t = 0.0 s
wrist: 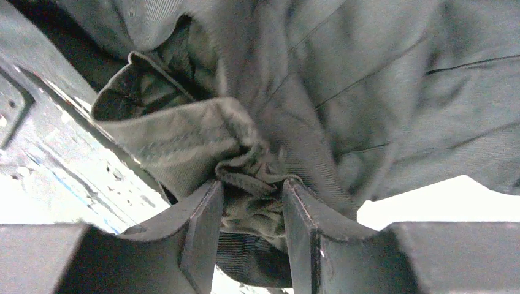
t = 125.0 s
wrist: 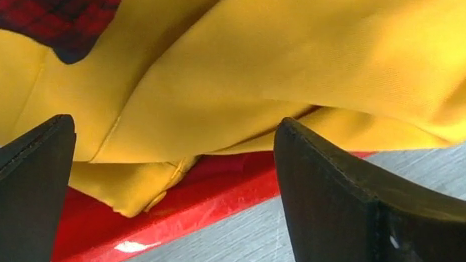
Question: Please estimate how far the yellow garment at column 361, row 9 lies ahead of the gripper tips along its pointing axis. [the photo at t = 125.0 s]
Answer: approximately 1.5 inches

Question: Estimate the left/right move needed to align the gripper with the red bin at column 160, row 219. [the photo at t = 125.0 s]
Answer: left: 0.3 inches

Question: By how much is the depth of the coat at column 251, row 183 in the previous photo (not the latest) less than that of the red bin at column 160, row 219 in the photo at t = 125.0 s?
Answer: 3.6 inches

